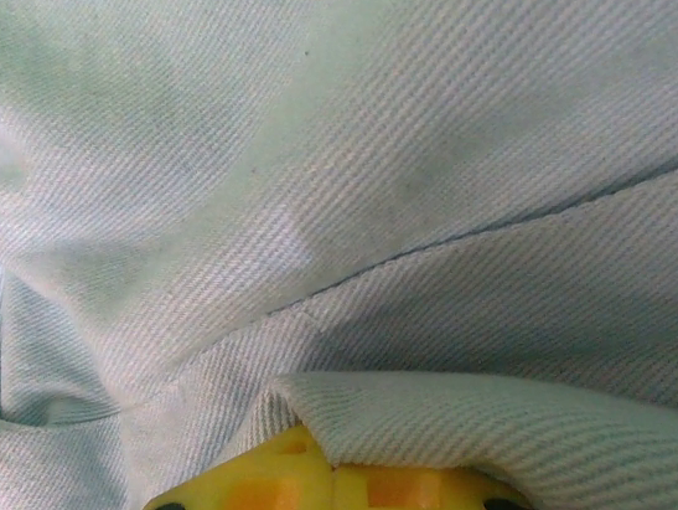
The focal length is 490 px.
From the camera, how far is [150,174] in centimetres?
11.4

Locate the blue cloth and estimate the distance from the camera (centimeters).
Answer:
[485,413], 6.8 centimeters

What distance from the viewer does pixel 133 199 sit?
0.117m

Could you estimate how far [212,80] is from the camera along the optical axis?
108 mm

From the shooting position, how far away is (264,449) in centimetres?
7.8

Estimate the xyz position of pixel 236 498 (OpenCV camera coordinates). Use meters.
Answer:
(-0.015, 0.035, 0.069)

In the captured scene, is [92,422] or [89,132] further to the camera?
[92,422]

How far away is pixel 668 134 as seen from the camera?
0.078 m

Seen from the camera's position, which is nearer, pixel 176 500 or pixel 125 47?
pixel 176 500

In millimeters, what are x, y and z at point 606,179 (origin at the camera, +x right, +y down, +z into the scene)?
(45, -13, 82)

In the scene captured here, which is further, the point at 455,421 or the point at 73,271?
the point at 73,271

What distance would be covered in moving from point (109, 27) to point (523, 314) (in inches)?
4.41

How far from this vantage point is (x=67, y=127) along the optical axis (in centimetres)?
11.7

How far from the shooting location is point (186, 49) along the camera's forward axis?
10.8 centimetres

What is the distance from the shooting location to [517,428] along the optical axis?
0.214 feet

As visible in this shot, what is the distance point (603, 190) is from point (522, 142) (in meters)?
0.016

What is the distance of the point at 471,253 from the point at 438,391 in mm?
26

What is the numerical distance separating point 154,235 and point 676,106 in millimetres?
108
